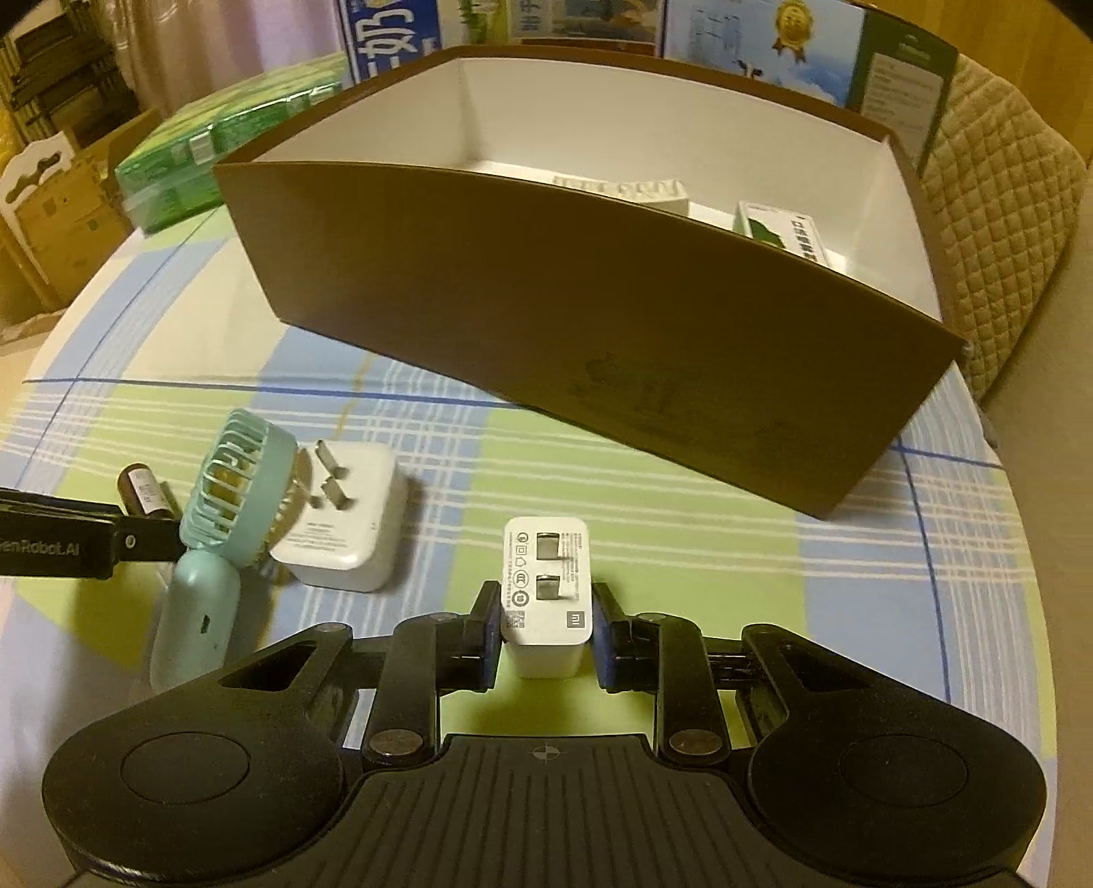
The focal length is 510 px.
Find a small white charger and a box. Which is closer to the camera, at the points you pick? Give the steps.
Small white charger: at (548, 574), depth ≈ 13.1 cm
Box: at (718, 352), depth ≈ 16.6 cm
Compare the depths: 13.1 < 16.6
Answer: small white charger
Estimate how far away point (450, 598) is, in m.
0.20
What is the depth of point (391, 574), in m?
0.20
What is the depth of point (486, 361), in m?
0.23
